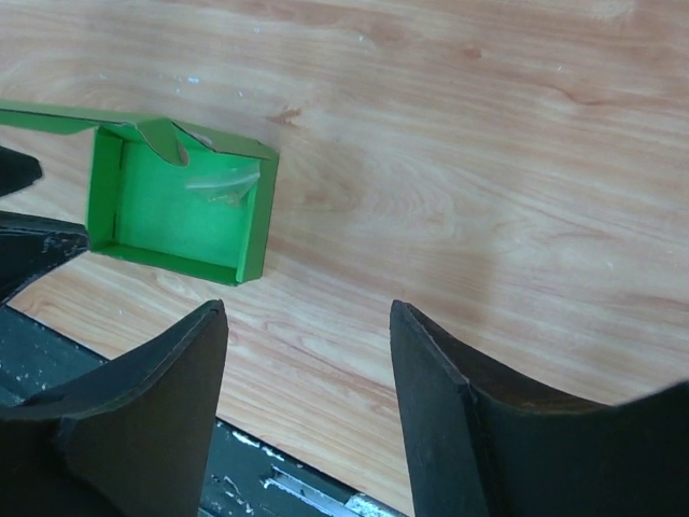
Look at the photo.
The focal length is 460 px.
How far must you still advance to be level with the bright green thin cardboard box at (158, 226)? 5.5 inches from the fingertips.
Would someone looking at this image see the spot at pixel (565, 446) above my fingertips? No.
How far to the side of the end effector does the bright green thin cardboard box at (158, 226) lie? Something like 3.9 inches left.
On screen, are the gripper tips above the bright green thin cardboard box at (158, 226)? No.
